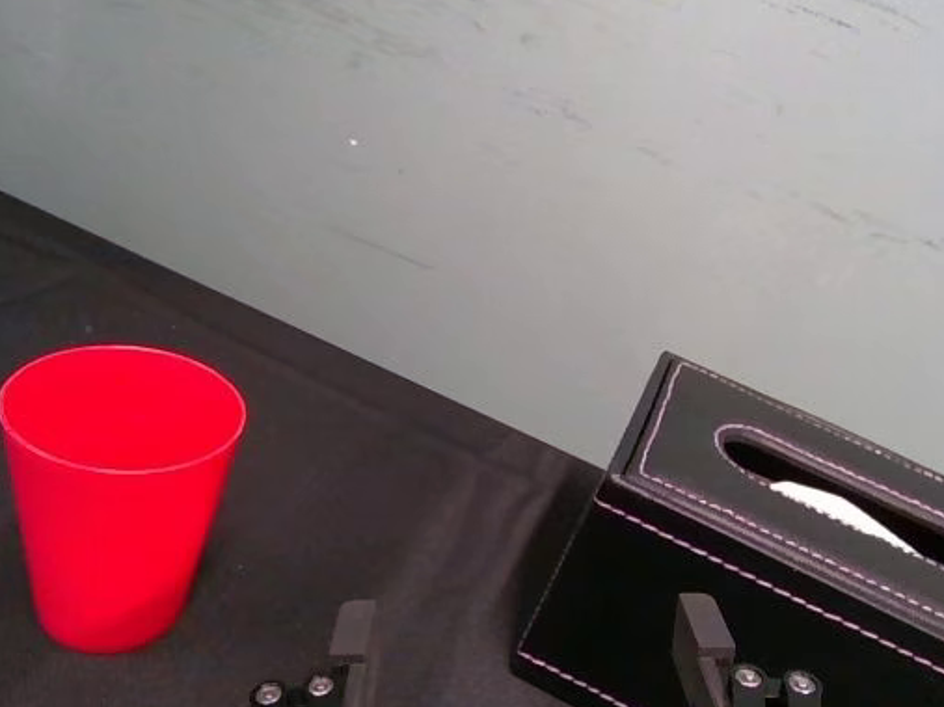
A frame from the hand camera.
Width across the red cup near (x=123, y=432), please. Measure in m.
Around 0.055 m
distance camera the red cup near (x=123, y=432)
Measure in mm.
Around 246 mm
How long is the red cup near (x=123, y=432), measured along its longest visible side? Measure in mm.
Around 92 mm
